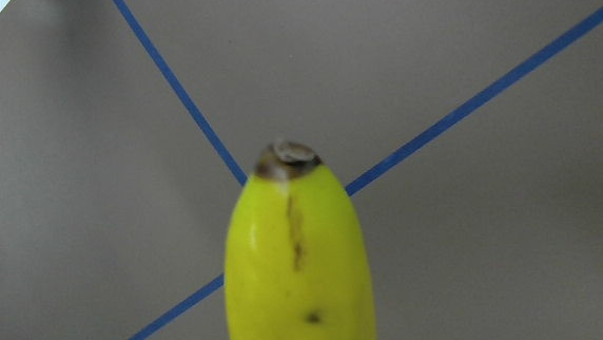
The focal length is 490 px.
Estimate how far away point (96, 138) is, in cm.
53.4
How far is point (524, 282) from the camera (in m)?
0.404
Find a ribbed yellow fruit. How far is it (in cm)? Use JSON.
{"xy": [298, 294], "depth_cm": 10.4}
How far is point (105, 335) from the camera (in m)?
0.535
